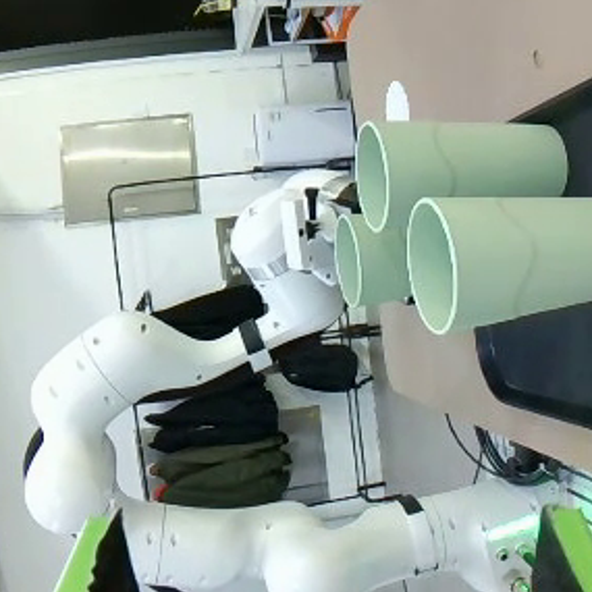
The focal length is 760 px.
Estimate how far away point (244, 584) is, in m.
4.21
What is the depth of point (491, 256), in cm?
43.5
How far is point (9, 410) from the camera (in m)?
4.03
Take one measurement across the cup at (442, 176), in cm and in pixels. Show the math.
Physical size: about 17.1 cm
Endpoints: (356, 176), (566, 176)
Size in pixels = 566 - 356 = 210 px
